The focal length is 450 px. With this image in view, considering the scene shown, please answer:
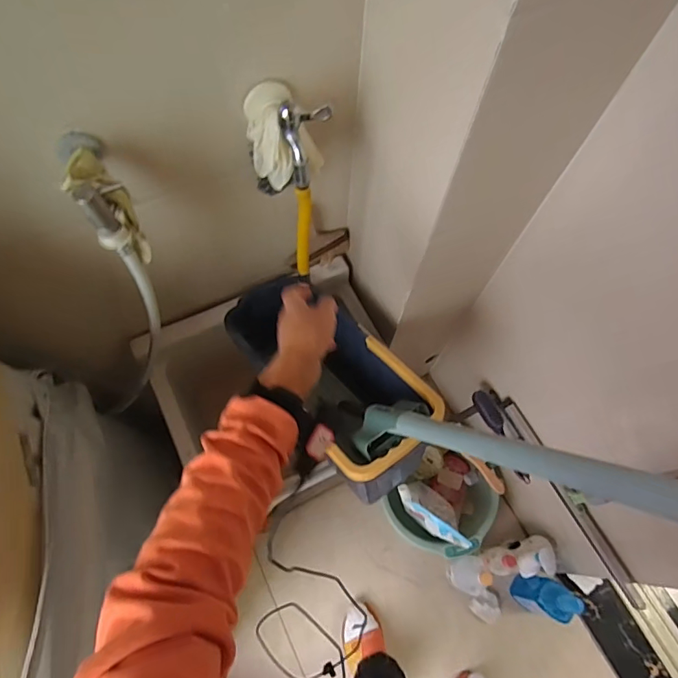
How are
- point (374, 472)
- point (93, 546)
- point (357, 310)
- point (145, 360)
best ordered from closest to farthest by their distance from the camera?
point (93, 546) < point (374, 472) < point (145, 360) < point (357, 310)

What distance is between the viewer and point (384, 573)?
1.187 meters

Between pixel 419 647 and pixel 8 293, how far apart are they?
119.2 cm

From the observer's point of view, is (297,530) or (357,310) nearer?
(357,310)

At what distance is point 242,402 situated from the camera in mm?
383

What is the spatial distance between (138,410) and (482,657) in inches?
40.60

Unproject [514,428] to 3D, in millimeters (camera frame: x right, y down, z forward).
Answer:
(405, 205, 1042)

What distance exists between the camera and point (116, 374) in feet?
3.120

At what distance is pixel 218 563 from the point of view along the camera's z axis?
30.6 cm

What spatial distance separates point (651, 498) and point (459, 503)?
95.1 centimetres

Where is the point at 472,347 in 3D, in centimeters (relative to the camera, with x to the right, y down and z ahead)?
(32.6, 2.1, 110.1)

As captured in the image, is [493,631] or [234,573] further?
[493,631]

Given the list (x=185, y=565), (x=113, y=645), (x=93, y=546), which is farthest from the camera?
(x=93, y=546)

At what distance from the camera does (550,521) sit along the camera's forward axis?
45.02 inches

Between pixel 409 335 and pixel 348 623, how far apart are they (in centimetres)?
75.1

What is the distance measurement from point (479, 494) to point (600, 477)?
88.6 cm

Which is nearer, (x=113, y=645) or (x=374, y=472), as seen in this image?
(x=113, y=645)

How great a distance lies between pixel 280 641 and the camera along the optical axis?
3.697 ft

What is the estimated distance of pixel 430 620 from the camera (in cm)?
116.1

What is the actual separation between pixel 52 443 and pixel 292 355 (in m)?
0.408

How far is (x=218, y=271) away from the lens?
3.091 ft

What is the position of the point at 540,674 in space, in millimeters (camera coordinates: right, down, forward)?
(493, 822, 1109)

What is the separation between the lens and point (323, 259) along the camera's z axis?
0.980 m
